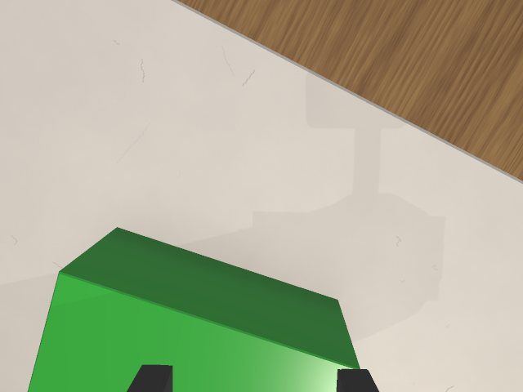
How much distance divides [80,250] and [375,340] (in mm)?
222

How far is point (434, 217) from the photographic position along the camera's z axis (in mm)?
319

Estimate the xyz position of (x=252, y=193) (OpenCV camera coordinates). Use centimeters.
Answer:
(-0.6, -0.2, 32.0)

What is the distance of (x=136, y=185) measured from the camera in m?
0.321

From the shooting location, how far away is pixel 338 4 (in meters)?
0.899

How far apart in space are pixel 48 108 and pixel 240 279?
0.570 feet

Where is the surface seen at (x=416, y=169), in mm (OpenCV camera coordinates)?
(105, -18, 313)

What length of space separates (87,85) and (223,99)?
0.092m

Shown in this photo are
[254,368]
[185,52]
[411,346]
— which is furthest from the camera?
[411,346]

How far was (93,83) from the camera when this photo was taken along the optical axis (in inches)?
12.15

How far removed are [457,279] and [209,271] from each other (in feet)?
0.573

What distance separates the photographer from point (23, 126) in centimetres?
31.5

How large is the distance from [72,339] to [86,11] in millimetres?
204

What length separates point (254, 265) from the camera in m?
0.330

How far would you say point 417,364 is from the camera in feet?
1.118

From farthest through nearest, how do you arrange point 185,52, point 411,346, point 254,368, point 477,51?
point 477,51
point 411,346
point 185,52
point 254,368

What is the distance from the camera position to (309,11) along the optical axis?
0.903 m

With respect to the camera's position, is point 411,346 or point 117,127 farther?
point 411,346

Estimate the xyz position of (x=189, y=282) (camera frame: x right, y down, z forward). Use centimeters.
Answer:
(-4.3, 5.2, 27.7)

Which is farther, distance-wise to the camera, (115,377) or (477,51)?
(477,51)

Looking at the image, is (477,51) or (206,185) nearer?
(206,185)

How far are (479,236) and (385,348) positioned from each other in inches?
4.13

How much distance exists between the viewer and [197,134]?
0.313 metres
